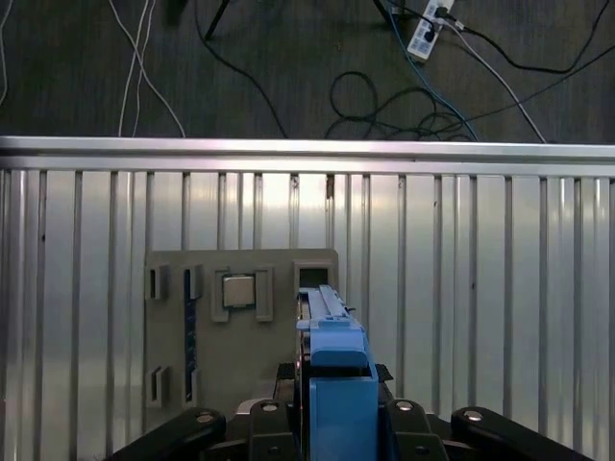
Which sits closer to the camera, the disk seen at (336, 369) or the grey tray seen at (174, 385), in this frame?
the disk
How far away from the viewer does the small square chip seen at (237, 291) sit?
40.1cm
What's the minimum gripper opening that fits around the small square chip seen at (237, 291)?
3.3cm
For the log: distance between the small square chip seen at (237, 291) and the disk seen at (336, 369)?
28.9cm
